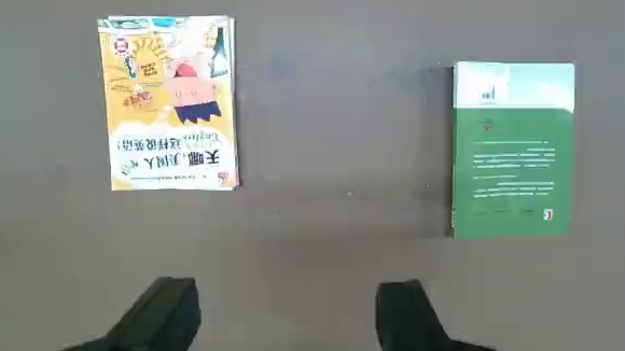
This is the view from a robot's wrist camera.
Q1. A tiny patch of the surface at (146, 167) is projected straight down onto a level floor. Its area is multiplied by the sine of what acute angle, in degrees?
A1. 88

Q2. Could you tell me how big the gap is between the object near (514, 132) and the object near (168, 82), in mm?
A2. 294

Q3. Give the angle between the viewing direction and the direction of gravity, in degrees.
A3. 9

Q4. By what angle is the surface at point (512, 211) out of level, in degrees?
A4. 5

